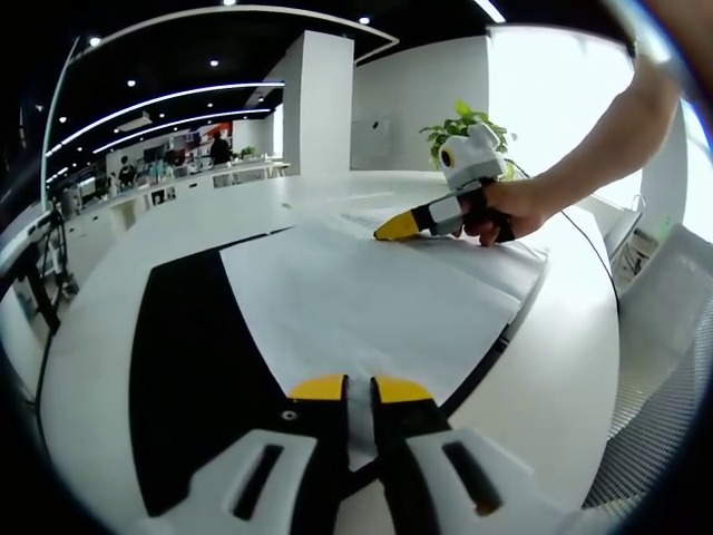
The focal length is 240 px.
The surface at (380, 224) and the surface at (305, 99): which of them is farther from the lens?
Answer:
The surface at (305, 99)
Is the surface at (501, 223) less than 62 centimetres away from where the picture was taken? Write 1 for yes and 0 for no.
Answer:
1
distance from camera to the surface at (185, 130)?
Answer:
Approx. 442 centimetres
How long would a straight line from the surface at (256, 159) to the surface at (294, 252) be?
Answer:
Approx. 465 centimetres
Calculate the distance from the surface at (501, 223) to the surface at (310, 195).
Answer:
Approx. 46 centimetres
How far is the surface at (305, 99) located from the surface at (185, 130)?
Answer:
Approx. 520 centimetres
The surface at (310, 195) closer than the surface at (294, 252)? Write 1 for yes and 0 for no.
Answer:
0
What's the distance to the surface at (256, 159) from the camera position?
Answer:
Approx. 393 centimetres
